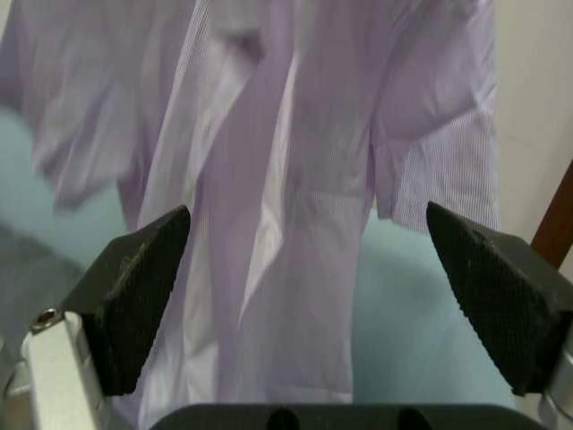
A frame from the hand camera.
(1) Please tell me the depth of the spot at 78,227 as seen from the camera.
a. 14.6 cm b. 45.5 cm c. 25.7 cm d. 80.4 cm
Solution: b
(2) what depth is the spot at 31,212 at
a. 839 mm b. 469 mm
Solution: b
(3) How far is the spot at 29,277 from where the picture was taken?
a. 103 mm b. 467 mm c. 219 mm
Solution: b
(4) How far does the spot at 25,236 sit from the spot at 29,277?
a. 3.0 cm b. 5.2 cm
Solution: b
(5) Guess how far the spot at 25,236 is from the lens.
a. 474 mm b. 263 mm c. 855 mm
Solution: a
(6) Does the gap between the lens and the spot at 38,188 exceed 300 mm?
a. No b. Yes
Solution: b
